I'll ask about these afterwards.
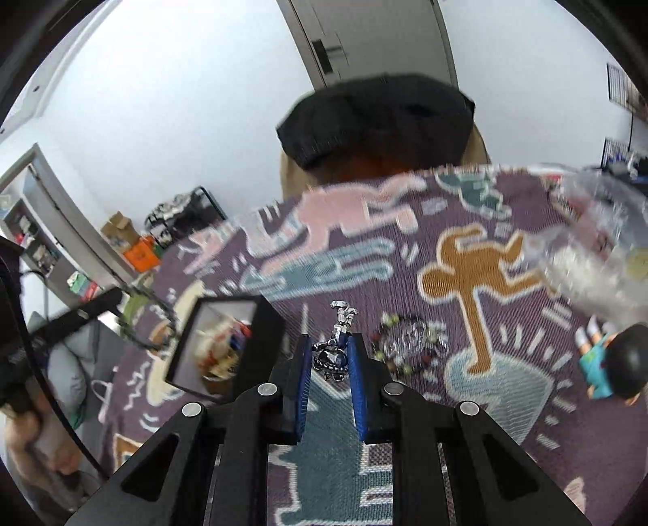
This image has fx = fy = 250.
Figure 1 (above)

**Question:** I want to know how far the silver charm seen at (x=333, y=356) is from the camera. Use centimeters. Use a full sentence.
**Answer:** Measured from the camera, the silver charm seen at (x=333, y=356) is 12 cm away.

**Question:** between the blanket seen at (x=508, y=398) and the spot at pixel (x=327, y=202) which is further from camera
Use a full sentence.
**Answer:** Seen from the camera, of the blanket seen at (x=508, y=398) and the spot at pixel (x=327, y=202) the further one is the spot at pixel (x=327, y=202).

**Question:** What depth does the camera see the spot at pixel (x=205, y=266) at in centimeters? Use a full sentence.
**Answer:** From the viewpoint of this photo, the spot at pixel (x=205, y=266) is 43 cm away.

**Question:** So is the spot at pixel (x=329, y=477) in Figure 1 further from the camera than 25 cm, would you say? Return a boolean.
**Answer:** false

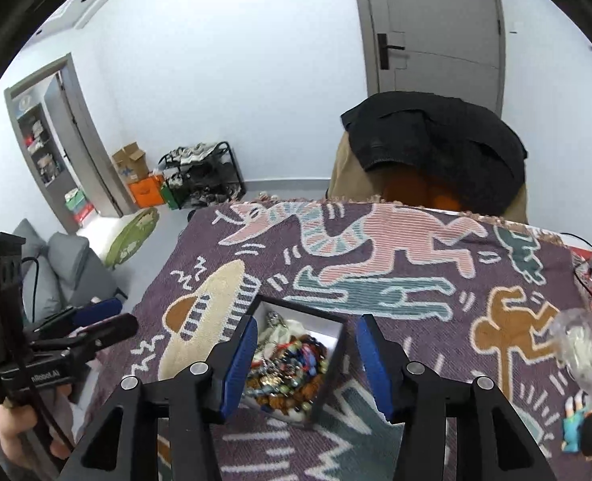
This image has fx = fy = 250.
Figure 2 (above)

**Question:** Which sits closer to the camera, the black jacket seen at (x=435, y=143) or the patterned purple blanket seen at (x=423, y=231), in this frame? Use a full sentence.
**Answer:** Measured from the camera, the closer of the black jacket seen at (x=435, y=143) and the patterned purple blanket seen at (x=423, y=231) is the patterned purple blanket.

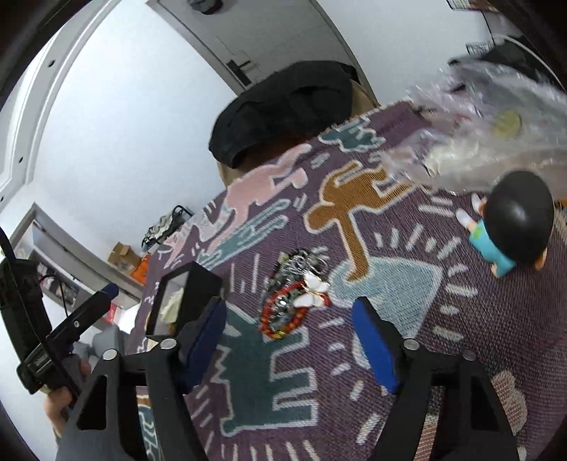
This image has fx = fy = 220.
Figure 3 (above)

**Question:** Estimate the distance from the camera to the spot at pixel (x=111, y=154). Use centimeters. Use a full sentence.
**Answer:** The spot at pixel (x=111, y=154) is at a depth of 136 cm.

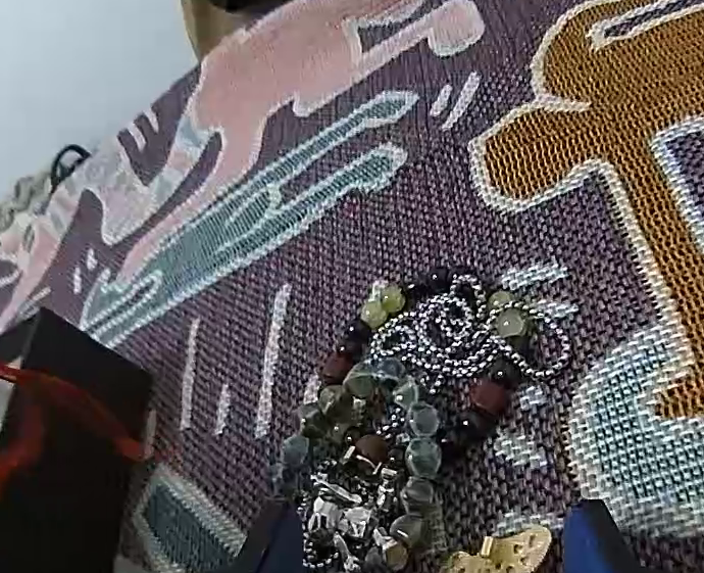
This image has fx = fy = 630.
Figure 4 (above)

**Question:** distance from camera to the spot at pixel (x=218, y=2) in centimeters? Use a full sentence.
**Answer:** Measured from the camera, the spot at pixel (x=218, y=2) is 52 cm away.

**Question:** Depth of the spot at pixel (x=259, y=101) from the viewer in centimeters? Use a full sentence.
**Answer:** The picture puts the spot at pixel (x=259, y=101) at a depth of 36 cm.

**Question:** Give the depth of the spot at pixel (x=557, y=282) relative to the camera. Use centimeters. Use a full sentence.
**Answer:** From the lens, the spot at pixel (x=557, y=282) is about 17 cm away.

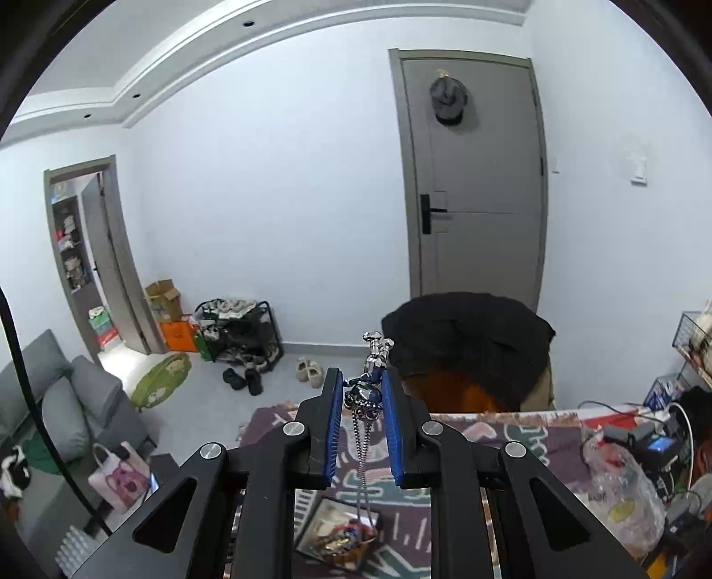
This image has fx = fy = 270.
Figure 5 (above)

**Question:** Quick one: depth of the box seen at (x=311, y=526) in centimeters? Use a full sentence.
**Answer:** The picture puts the box seen at (x=311, y=526) at a depth of 33 cm.

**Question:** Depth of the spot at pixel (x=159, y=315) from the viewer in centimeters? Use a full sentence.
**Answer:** The camera sees the spot at pixel (x=159, y=315) at a depth of 215 cm.

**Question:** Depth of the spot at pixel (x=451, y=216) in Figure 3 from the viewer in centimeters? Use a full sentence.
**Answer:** The camera sees the spot at pixel (x=451, y=216) in Figure 3 at a depth of 18 cm.

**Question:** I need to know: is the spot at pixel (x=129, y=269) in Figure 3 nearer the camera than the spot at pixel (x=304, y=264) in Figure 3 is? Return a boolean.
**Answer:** false

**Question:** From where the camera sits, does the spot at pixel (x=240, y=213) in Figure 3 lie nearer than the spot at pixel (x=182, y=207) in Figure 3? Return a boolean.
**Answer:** true

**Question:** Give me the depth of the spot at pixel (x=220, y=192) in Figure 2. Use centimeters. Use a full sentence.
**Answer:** The camera is separated from the spot at pixel (x=220, y=192) in Figure 2 by 186 cm.

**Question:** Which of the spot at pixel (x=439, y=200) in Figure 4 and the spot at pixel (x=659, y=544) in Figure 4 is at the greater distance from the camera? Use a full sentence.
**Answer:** Measured from the camera, the farther of the spot at pixel (x=439, y=200) in Figure 4 and the spot at pixel (x=659, y=544) in Figure 4 is the spot at pixel (x=439, y=200) in Figure 4.

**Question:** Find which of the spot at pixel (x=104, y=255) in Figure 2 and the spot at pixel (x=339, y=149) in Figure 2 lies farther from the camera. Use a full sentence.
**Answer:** Of the spot at pixel (x=104, y=255) in Figure 2 and the spot at pixel (x=339, y=149) in Figure 2, the camera is farther from the spot at pixel (x=104, y=255) in Figure 2.

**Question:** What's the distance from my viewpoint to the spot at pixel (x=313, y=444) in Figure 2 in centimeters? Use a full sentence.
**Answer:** The range from the camera to the spot at pixel (x=313, y=444) in Figure 2 is 18 cm.

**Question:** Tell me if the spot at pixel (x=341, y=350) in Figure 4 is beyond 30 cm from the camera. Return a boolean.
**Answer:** false

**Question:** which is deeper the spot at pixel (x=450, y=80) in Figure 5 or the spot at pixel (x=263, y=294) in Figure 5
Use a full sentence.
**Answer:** Between the spot at pixel (x=450, y=80) in Figure 5 and the spot at pixel (x=263, y=294) in Figure 5, the object deeper in the scene is the spot at pixel (x=263, y=294) in Figure 5.

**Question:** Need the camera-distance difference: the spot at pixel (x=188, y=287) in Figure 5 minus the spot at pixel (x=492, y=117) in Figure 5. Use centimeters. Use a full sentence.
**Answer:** The spot at pixel (x=188, y=287) in Figure 5 is more remote from the camera than the spot at pixel (x=492, y=117) in Figure 5 by 95 cm.

